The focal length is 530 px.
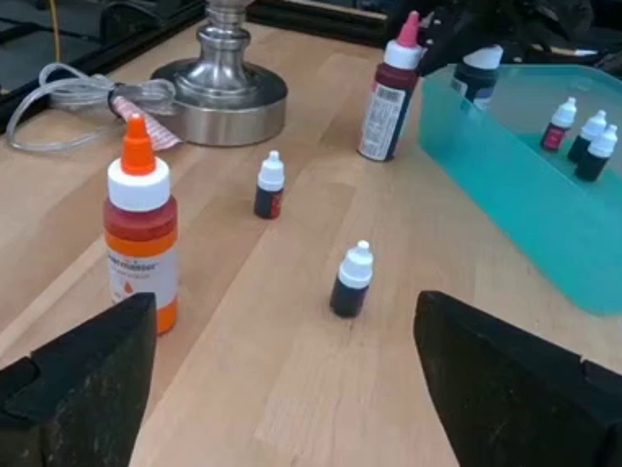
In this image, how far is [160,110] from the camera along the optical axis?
1.357 feet

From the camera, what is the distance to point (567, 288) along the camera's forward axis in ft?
1.190

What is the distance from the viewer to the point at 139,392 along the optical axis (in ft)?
0.291

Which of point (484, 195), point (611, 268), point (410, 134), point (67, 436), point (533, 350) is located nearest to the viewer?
point (67, 436)

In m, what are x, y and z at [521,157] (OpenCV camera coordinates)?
(0.142, -0.052, 0.382)

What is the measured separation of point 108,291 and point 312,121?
28.8 centimetres

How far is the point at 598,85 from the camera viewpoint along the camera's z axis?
21.20 inches

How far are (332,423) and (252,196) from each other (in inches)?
7.55

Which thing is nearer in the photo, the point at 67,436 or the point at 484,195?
the point at 67,436

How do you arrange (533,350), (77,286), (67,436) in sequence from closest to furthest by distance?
(67,436) < (533,350) < (77,286)

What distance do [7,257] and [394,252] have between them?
0.823ft

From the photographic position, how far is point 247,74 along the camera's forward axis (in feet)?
1.539

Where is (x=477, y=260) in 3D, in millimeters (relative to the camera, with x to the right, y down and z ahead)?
(112, 18, 380)

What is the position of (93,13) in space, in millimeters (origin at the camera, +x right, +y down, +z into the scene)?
(-1451, -1469, 3342)

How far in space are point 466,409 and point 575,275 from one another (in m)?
0.299

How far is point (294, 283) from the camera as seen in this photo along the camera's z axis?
0.330 m

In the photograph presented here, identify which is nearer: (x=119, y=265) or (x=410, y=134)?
(x=119, y=265)

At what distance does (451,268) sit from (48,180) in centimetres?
29.5

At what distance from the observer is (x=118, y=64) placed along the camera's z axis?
0.552m

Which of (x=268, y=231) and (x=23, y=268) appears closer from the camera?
(x=23, y=268)

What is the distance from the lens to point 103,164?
40.2 cm

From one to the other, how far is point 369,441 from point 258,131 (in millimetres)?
286

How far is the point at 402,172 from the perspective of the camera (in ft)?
1.515
